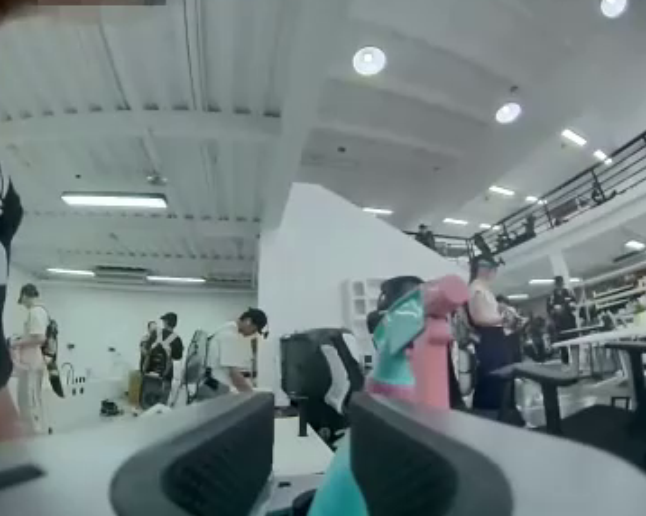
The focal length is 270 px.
how far away is the surface at (424, 29) from the surface at (417, 96)
[cm] Answer: About 149 centimeters.
how far away is the surface at (390, 195) from the surface at (347, 186)
[cm] Answer: About 140 centimeters.
how far away is the surface at (403, 9) from the surface at (491, 179)
[cm] Answer: About 458 centimeters.
How far does the surface at (491, 179) lie from the point of view of this shot (cm)? Answer: The surface at (491, 179) sits about 622 centimeters away.
From where this photo was taken, how far away is the surface at (424, 29) (cm)? Answer: Close to 366 centimeters.
